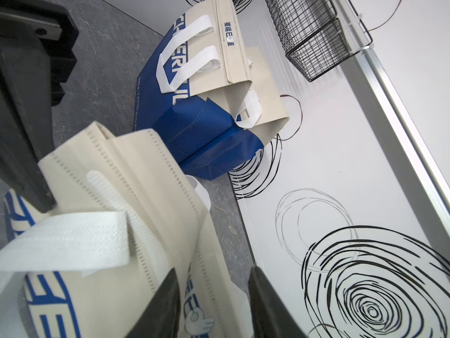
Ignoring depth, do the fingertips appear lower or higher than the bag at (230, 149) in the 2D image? Lower.
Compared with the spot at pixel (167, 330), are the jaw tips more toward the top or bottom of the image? Top.
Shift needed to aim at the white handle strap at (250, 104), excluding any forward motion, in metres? Right: 0.060 metres, then up: 0.030 metres.
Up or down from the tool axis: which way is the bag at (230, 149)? Down.
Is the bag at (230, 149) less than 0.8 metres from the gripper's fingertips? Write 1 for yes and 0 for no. 1
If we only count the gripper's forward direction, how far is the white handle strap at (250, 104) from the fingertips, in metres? Approximately 0.298 metres.
